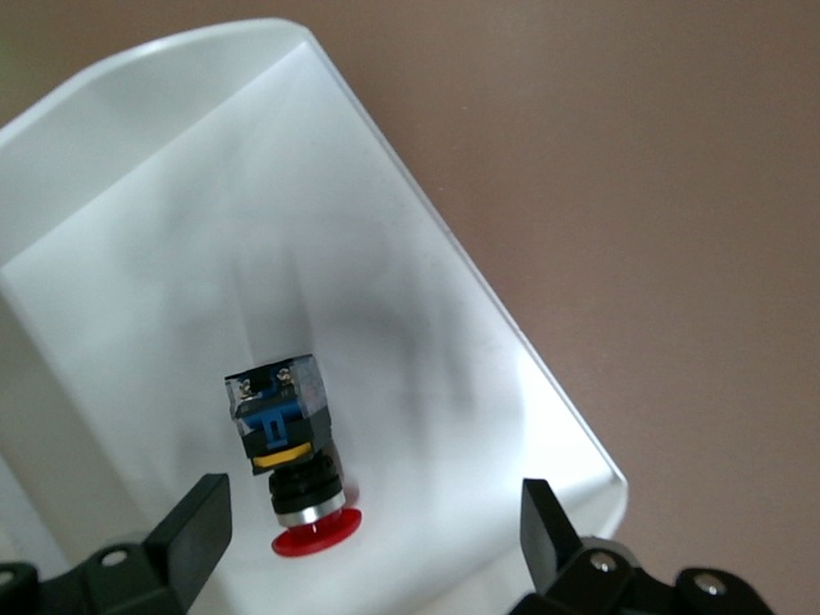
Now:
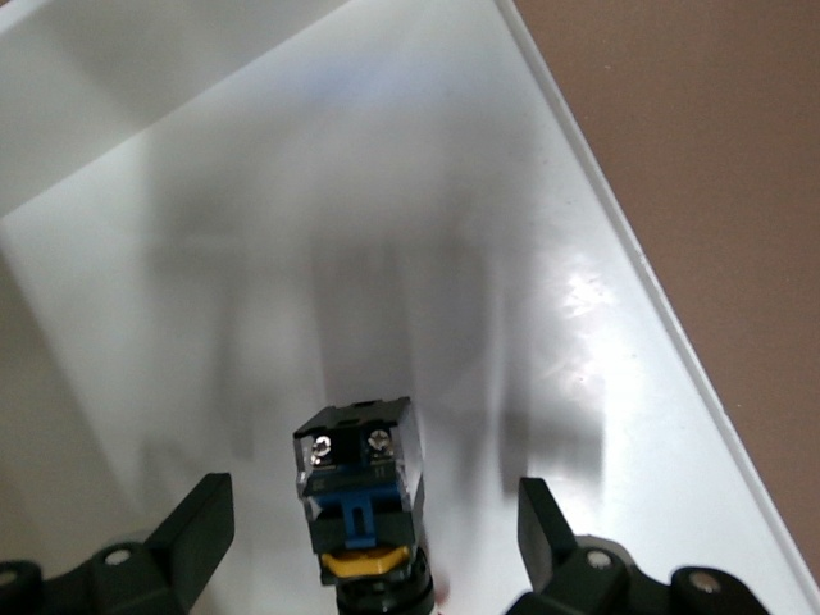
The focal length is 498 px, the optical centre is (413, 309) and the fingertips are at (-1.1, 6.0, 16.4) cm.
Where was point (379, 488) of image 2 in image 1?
[285, 405]
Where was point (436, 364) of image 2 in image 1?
[328, 330]
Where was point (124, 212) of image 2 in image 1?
[95, 251]
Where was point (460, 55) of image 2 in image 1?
[318, 122]
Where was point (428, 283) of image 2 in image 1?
[317, 274]
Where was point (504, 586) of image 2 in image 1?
[407, 490]
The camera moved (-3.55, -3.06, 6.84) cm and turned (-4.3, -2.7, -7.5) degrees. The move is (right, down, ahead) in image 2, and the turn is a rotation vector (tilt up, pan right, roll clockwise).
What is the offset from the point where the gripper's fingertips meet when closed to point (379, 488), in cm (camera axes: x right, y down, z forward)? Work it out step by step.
Same point in image 1: (285, 405)
Lens distortion: small
Without the rotation = (285, 405) rotated by (4.3, 2.7, 7.5) degrees = (302, 350)
Shift in y = 350 - 488 = -138 px
Pixels from centre = 350 - 309 = 41 px
Depth = (focal length · move down - pixels from centre · move ahead) / shift = (498 · (-3.06) - 41 · 6.84) / (-138) = (-1523.88 - 280.44) / (-138) = -1804.32 / (-138) = 13.1 cm
Right of the camera = (x - centre x) · depth / focal length = (379 - 413) · 13.1 / 498 = -0.9 cm
Down from the camera = (y - centre y) · depth / focal length = (488 - 309) · 13.1 / 498 = 4.7 cm
From the fingertips = (right, down, depth) - fingertips = (-0.9, 4.7, 13.1) - (-1.1, 6.0, 16.4) = (0.2, -1.3, -3.3) cm
Would the fingertips close on that exact spot? maybe
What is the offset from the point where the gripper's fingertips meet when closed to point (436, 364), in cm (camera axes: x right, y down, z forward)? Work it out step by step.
Same point in image 1: (328, 330)
Lens distortion: small
Without the rotation = (328, 330) rotated by (4.3, 2.7, 7.5) degrees = (352, 283)
Shift in x = 352 - 436 = -84 px
Pixels from centre = 352 - 413 = -61 px
Depth = (focal length · move right - pixels from centre · move ahead) / shift = (498 · (-3.55) - (-61) · 6.84) / (-84) = (-1767.9 - (-417.24)) / (-84) = -1350.66 / (-84) = 16.1 cm
Right of the camera = (x - centre x) · depth / focal length = (436 - 413) · 16.1 / 498 = 0.7 cm
Down from the camera = (y - centre y) · depth / focal length = (364 - 309) · 16.1 / 498 = 1.8 cm
From the fingertips = (right, down, depth) - fingertips = (0.7, 1.8, 16.1) - (-1.1, 6.0, 16.4) = (1.8, -4.2, -0.3) cm
Would the fingertips close on that exact spot? no
